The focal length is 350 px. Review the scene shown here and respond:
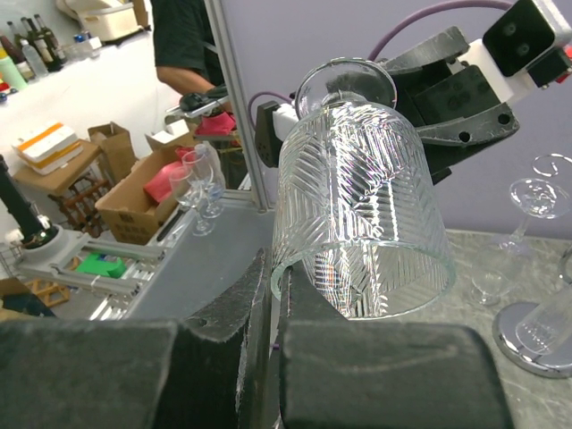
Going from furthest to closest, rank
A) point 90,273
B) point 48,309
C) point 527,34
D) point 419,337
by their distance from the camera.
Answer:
point 48,309
point 90,273
point 527,34
point 419,337

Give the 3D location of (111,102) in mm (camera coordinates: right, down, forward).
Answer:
(-1329, -810, 2555)

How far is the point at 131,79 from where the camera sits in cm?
271.6

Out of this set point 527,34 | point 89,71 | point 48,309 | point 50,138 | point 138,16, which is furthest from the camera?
point 138,16

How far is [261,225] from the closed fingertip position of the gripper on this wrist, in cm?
86.4

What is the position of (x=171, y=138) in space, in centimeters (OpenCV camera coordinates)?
(-85.4, -51.9, 246.6)

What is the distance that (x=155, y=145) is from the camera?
252.7 centimetres

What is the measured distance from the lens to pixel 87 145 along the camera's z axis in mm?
2172

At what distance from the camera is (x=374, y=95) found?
18.3cm

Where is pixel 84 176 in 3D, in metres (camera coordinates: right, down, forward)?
(-1.307, -0.227, 2.189)

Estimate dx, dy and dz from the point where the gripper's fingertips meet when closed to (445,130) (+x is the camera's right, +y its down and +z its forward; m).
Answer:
(0.105, -0.072, 0.078)

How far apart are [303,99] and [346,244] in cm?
10.6

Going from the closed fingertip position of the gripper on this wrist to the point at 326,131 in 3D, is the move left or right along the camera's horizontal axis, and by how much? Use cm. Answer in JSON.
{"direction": "right", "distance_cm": 1.9}

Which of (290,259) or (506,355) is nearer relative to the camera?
(290,259)

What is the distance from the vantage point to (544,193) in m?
0.453

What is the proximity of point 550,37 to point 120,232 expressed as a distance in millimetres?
1192

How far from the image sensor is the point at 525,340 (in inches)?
25.13

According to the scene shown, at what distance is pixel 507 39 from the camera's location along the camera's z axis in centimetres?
24.9

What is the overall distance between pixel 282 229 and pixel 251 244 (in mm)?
840

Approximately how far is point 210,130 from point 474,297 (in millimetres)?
1119

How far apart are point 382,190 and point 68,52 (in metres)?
2.954

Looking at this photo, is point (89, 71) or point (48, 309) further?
point (89, 71)

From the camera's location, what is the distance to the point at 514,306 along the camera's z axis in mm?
693

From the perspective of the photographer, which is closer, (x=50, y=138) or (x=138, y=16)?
(x=50, y=138)

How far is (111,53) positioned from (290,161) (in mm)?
2965

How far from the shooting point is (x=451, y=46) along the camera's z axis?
0.247 meters

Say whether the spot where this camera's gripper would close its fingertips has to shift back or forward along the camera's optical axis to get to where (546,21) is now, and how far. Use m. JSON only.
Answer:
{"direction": "forward", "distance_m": 0.079}
